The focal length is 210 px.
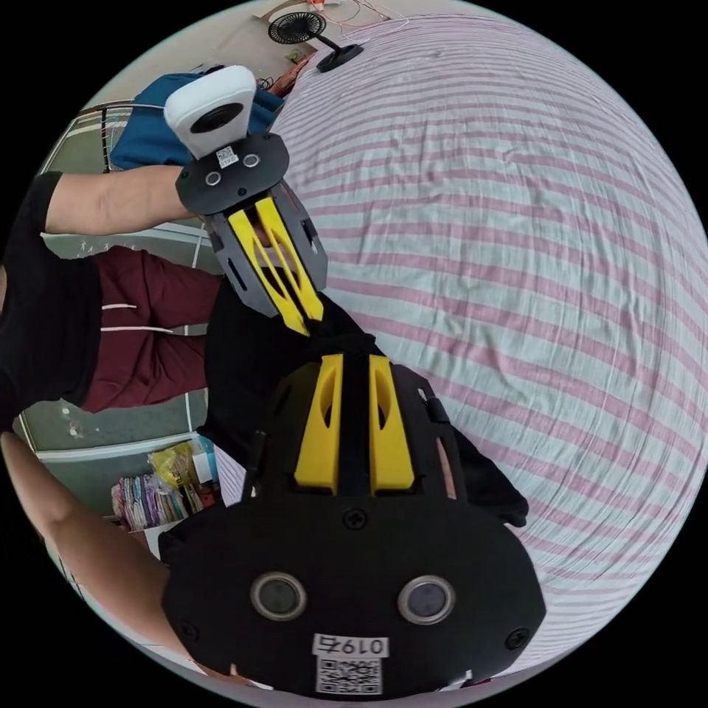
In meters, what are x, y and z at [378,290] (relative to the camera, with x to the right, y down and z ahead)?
(0.025, -0.076, 0.229)

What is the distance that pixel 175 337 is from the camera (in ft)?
1.66

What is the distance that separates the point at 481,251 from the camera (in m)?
0.16

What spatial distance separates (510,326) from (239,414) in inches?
20.33

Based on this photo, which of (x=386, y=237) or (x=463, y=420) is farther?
(x=386, y=237)

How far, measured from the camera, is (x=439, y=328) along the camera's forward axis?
0.627ft

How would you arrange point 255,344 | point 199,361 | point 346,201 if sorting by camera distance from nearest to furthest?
point 346,201 < point 255,344 < point 199,361

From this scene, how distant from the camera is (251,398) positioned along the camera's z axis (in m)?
0.39

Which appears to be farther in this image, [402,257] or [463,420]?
[402,257]

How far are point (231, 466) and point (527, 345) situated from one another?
30.67 inches

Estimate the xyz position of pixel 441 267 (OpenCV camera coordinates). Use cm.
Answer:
(8.5, -9.1, 18.7)

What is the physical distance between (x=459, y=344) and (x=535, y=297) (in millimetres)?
86

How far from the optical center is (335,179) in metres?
0.26

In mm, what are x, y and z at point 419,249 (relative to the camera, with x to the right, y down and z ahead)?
(67, -116, 200)

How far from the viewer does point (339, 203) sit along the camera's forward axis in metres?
0.26

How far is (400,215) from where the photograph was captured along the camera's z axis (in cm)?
21.0

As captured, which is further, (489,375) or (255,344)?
(255,344)

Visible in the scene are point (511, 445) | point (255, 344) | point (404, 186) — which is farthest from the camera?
point (255, 344)

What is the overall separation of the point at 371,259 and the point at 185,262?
209.2 centimetres

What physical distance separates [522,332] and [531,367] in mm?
32

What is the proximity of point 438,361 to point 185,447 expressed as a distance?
2.63 m

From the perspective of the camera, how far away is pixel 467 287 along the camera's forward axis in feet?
0.57

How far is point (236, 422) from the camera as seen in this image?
1.444 ft
